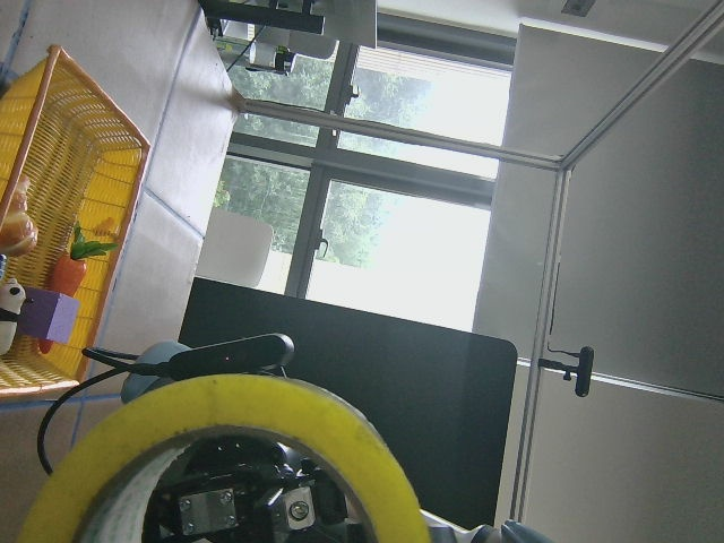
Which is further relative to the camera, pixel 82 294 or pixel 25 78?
pixel 82 294

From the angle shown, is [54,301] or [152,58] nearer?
[54,301]

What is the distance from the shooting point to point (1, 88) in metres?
0.61

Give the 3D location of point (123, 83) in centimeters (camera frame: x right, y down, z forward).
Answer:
(-39.4, -31.7, 86.8)

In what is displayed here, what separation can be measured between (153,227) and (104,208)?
267 millimetres

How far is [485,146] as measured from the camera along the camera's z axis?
4.708 feet

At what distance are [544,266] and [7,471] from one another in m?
1.22

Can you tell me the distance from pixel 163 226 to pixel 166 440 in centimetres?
107.5

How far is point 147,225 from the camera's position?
106.0 centimetres

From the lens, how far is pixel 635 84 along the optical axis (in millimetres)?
1131

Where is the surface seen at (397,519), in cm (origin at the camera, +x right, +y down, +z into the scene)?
(1.0, 6.7, 14.3)

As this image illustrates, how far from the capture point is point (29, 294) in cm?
68.3

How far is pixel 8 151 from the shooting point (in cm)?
57.3

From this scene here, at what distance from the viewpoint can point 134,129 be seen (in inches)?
31.49

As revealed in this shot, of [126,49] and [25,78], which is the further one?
[126,49]

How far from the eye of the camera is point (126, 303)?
40.54 inches

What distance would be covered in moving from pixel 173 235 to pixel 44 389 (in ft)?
1.84

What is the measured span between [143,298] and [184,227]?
23.2 cm

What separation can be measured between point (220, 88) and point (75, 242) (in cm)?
69.9

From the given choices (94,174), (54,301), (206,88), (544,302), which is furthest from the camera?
(544,302)

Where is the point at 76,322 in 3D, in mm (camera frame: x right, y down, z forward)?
(-431, 73, 792)

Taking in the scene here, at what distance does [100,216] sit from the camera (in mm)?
817

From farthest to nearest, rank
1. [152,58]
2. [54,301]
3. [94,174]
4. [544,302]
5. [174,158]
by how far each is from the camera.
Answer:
[544,302], [174,158], [152,58], [94,174], [54,301]
